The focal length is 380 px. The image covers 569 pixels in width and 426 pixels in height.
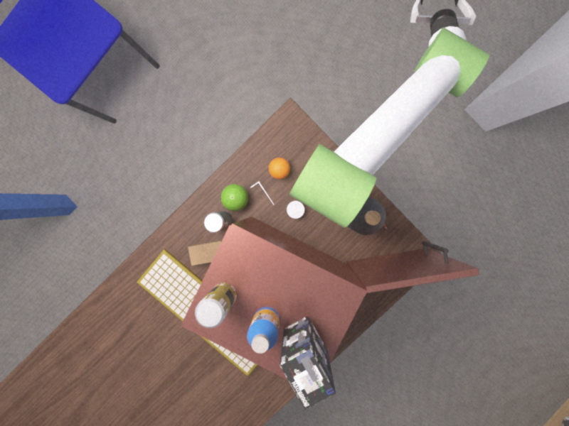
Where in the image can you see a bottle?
(264, 329)

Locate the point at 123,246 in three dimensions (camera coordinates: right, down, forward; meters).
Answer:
(-0.891, 0.183, 2.075)

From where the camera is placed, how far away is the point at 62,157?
207.0cm

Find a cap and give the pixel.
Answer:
(295,209)

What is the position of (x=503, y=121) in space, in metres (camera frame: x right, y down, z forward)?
(1.039, -0.433, 1.777)

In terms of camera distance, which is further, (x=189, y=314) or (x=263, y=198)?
(x=263, y=198)

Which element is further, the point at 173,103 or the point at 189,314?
the point at 173,103

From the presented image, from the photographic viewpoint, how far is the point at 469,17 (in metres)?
0.84

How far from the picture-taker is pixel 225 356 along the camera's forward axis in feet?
3.66

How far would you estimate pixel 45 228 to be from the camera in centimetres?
208.9

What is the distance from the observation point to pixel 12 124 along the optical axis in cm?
207.4

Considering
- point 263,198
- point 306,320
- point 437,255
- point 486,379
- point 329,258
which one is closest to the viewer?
point 306,320

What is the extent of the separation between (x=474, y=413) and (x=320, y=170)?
2.11 meters

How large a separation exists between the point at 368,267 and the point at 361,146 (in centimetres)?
45.4

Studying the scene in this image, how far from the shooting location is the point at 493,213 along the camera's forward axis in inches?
78.38

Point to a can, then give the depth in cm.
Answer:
[217,221], 98.0 cm

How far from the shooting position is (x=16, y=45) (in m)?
1.59

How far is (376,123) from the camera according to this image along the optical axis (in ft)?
2.06

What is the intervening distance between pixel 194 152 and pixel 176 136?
0.433 feet

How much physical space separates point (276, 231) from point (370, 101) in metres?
1.24
